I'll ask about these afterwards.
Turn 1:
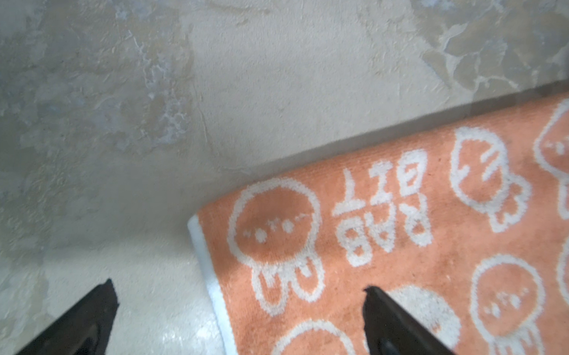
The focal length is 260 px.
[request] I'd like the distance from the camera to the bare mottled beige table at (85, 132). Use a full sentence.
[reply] The image puts the bare mottled beige table at (85, 132) at a depth of 11.1 cm.
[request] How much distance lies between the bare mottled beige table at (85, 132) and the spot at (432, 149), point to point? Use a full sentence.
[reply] Between the bare mottled beige table at (85, 132) and the spot at (432, 149), the distance is 18.8 cm.
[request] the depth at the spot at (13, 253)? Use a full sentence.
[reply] From the viewpoint of this photo, the spot at (13, 253) is 10.7 cm away.
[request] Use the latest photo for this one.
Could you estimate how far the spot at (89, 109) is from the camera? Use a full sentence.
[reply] Relative to the camera, the spot at (89, 109) sits at a depth of 11.1 cm.
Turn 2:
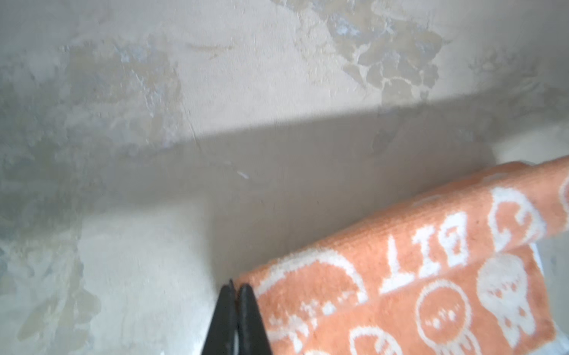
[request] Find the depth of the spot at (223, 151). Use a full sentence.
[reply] The distance between the lens and the spot at (223, 151) is 17.8 cm.
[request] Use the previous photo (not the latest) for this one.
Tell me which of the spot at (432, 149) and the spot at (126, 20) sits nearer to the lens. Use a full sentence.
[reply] Comparing the spot at (432, 149) and the spot at (126, 20), the smaller distance from the camera belongs to the spot at (126, 20).
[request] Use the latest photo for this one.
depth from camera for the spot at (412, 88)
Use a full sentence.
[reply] Looking through the camera, the spot at (412, 88) is about 23.0 cm away.
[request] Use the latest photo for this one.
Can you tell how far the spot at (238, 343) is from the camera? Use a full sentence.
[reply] The image puts the spot at (238, 343) at a depth of 7.3 cm.
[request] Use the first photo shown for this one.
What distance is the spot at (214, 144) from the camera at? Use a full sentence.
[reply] The distance between the lens and the spot at (214, 144) is 12.9 cm.
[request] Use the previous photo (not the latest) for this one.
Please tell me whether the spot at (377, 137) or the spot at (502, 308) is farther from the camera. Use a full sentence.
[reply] Out of the spot at (377, 137) and the spot at (502, 308), the one further from the camera is the spot at (502, 308).
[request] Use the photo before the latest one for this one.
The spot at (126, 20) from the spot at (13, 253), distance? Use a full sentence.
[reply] Going straight from the spot at (126, 20) to the spot at (13, 253) covers 12.2 cm.
